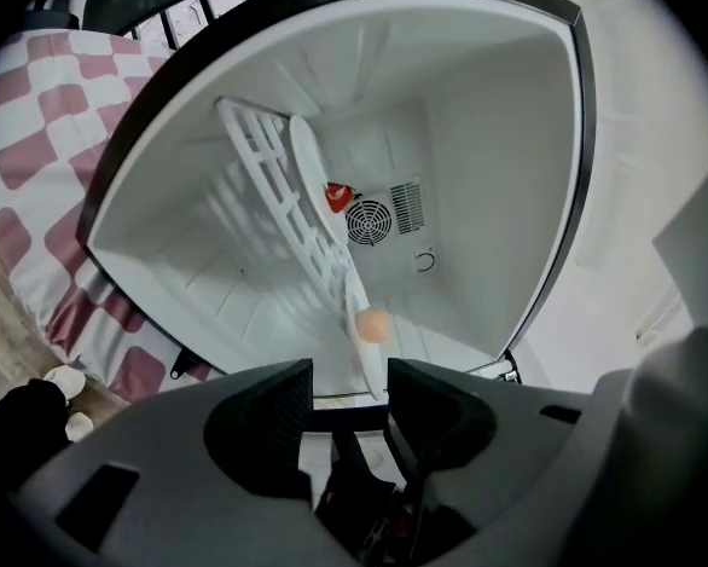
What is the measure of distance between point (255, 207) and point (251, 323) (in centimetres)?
20.7

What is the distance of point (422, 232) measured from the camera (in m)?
0.313

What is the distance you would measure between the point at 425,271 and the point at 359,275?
0.467ft

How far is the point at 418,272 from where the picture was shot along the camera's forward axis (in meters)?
0.374

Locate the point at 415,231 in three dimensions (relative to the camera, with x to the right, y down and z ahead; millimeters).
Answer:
(110, -93, 311)

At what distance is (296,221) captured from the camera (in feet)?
0.411

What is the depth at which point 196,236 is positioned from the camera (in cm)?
22.3

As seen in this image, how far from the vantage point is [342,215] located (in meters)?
0.242

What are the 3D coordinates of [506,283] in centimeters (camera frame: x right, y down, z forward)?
(17.5, 0.2, 17.4)

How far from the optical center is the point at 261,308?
1.129ft

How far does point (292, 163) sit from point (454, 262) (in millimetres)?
292

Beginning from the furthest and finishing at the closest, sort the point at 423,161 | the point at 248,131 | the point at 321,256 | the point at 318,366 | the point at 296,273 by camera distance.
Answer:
1. the point at 296,273
2. the point at 318,366
3. the point at 423,161
4. the point at 321,256
5. the point at 248,131

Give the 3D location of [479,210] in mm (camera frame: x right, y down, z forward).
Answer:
(149, -85, 182)

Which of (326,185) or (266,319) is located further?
(266,319)

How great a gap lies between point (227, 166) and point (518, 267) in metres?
0.392

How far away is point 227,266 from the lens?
28.2cm

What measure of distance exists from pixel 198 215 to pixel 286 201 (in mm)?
240

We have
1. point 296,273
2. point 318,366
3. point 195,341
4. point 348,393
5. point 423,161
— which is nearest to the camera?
point 195,341

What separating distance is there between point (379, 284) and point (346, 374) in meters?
0.194

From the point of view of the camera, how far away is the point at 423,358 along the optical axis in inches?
10.99

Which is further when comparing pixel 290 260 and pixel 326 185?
pixel 290 260

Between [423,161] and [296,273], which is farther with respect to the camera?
[296,273]

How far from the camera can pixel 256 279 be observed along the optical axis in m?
0.349
